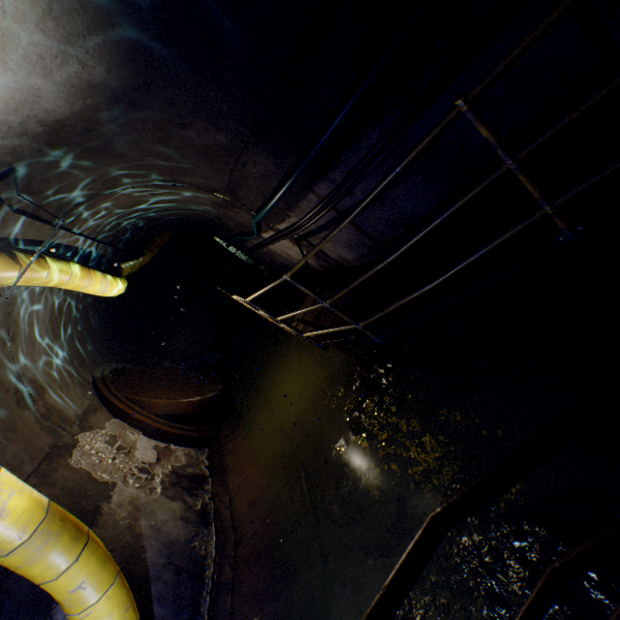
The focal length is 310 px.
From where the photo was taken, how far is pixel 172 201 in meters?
5.89

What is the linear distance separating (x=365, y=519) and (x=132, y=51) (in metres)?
4.96

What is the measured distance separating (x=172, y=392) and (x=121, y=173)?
4.78m

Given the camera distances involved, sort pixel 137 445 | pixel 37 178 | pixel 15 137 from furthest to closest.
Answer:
pixel 137 445 → pixel 37 178 → pixel 15 137

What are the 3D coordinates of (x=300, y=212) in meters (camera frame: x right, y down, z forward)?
(-0.13, -1.34, 4.27)

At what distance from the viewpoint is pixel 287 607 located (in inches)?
137

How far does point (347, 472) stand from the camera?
13.5ft

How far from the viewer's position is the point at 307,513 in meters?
4.10

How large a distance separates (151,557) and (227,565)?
3.28 feet

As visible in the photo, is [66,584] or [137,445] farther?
[137,445]

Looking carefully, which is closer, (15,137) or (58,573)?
(58,573)

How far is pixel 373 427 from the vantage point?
4.00 meters

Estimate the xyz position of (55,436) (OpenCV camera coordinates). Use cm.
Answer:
(-362, 180, 441)

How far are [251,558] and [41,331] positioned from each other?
16.0 feet

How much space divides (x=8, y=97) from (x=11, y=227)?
5.07 ft

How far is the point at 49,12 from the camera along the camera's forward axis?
204 centimetres

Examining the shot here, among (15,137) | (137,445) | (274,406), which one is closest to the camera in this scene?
(15,137)

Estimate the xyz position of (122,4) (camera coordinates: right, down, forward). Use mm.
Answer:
(-1320, -2153, 2184)

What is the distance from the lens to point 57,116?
271cm

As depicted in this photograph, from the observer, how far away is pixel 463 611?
7.43 ft

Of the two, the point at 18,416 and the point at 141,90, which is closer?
the point at 141,90

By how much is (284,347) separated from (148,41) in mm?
6894

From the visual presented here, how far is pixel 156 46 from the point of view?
248 centimetres
